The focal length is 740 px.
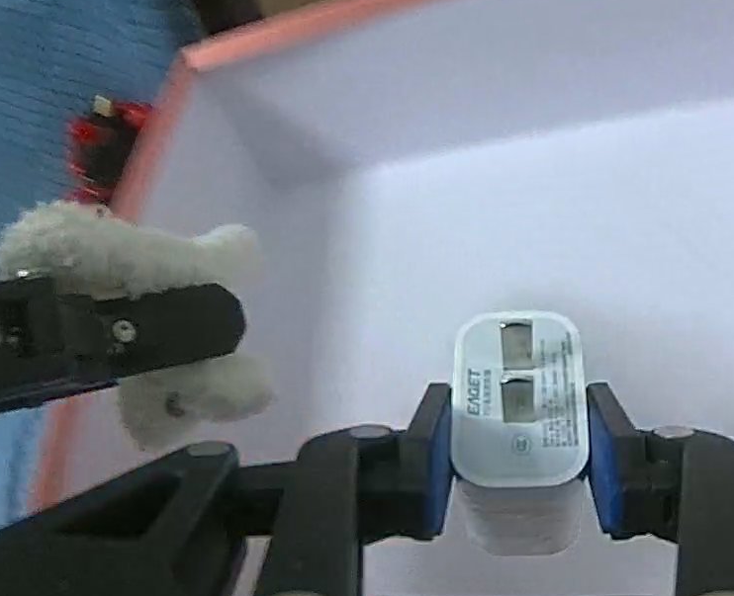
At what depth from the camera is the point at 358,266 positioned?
387mm

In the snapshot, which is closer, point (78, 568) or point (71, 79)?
point (78, 568)

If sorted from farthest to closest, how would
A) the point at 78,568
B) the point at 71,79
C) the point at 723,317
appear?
1. the point at 71,79
2. the point at 723,317
3. the point at 78,568

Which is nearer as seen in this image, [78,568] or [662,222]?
[78,568]

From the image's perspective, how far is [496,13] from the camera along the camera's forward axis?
1.057 ft

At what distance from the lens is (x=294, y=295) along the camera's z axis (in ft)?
1.290

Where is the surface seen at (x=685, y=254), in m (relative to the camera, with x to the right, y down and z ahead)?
(0.149, -0.020, 0.321)

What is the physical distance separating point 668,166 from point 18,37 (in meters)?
0.382

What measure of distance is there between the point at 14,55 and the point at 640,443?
0.434 meters

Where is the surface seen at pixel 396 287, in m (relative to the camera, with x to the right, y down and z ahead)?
(0.015, -0.006, 0.375)

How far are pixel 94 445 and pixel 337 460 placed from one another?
21.4 centimetres

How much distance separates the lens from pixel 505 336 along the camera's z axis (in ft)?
0.427

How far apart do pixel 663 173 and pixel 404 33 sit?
0.482ft

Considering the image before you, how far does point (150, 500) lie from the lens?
85mm

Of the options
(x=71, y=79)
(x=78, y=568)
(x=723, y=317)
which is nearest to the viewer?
(x=78, y=568)

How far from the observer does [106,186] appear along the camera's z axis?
429 mm

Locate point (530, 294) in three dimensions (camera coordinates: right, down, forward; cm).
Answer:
(7.8, -0.2, 34.6)

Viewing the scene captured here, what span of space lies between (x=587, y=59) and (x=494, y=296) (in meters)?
0.125

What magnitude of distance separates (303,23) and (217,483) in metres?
0.300

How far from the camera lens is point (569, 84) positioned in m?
0.345

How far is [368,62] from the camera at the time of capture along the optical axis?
0.353 meters

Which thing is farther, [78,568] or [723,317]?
[723,317]

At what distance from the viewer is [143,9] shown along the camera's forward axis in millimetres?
354
